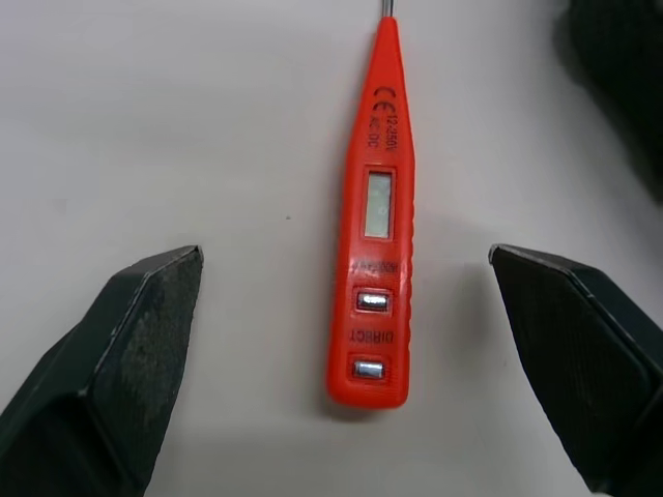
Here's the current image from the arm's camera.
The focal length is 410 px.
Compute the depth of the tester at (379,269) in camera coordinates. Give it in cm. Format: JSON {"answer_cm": 9.0}
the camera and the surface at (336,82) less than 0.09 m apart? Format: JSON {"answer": false}
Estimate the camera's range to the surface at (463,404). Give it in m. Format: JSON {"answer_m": 0.092}
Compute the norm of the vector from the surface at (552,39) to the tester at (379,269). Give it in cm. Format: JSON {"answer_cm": 10.0}
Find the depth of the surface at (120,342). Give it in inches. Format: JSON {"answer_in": 2.4}
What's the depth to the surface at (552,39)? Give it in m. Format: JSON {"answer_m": 0.128}
